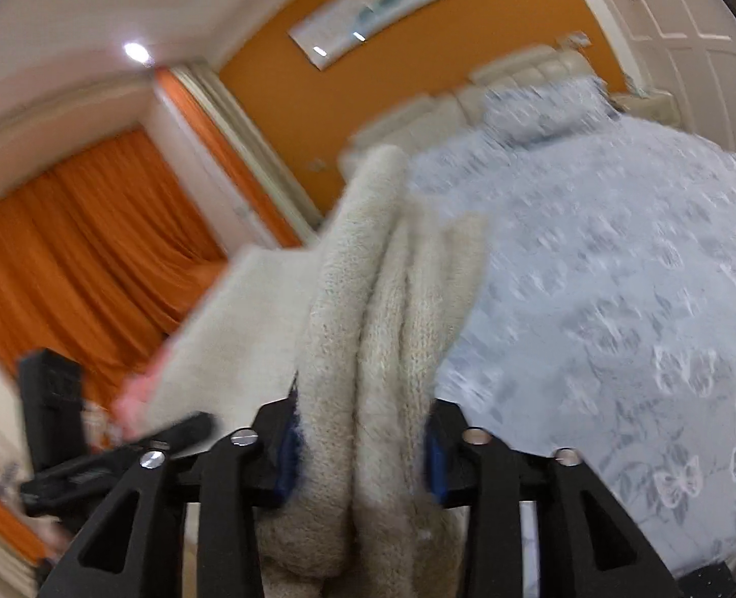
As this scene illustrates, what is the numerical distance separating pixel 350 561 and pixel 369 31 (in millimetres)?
2398

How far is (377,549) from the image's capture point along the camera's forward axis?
2.76 inches

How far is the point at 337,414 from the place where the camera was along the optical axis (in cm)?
8.5

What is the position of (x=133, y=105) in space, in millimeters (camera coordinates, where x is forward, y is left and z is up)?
(1596, 1828, 1526)

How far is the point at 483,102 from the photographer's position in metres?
1.426

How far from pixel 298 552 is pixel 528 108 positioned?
1766 mm

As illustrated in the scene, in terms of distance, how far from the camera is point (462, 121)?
159.8cm

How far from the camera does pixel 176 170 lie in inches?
81.07

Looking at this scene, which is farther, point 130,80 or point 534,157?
point 130,80

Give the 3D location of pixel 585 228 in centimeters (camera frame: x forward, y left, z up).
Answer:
(61.0, -52.1, 16.7)

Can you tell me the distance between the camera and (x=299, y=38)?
1693 millimetres

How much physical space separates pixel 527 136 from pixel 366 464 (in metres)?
1.666

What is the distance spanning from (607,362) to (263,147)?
2.597 m

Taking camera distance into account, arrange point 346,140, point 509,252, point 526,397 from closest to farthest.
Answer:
1. point 526,397
2. point 509,252
3. point 346,140

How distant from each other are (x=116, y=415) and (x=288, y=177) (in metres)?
2.103

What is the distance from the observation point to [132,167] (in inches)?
69.04

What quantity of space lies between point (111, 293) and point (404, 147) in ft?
6.532

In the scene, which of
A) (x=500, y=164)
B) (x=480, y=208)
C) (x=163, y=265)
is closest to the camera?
(x=480, y=208)

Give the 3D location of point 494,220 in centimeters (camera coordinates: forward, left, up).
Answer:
(91.4, -39.8, 24.5)

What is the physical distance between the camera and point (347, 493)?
76 mm

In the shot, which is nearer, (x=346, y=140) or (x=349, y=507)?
(x=349, y=507)

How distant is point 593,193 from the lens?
69.3 cm

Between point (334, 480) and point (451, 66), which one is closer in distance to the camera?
point (334, 480)
